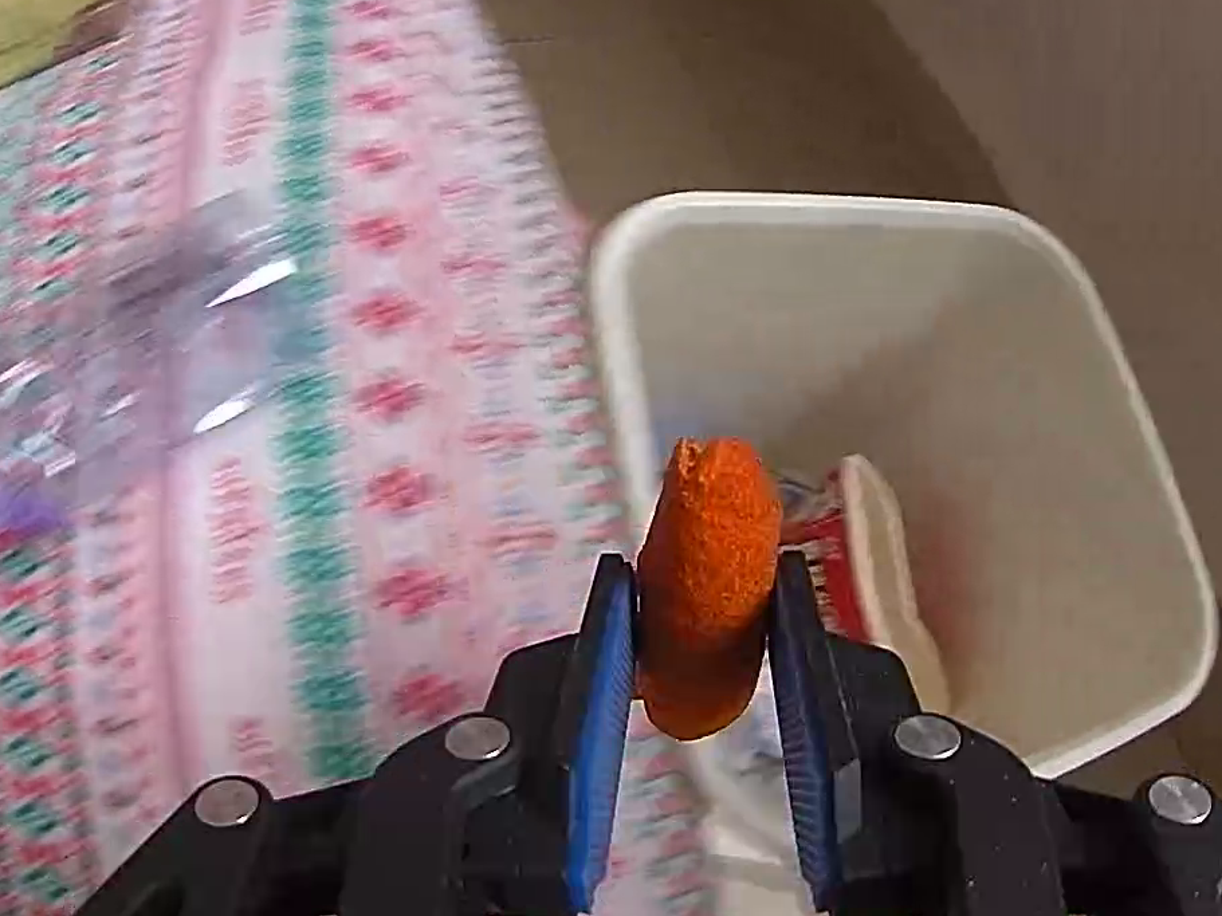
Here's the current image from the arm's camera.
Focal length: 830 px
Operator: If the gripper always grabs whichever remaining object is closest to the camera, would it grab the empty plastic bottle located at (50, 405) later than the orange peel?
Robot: yes
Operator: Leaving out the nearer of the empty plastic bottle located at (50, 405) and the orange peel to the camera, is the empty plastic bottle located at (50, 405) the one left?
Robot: yes
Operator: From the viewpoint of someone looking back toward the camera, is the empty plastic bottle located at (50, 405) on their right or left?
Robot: right
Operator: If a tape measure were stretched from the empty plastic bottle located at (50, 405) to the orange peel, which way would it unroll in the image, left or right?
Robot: right
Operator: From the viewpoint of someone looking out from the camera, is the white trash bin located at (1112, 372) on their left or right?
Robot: right
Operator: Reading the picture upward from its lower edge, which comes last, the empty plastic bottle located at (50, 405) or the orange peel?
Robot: the empty plastic bottle
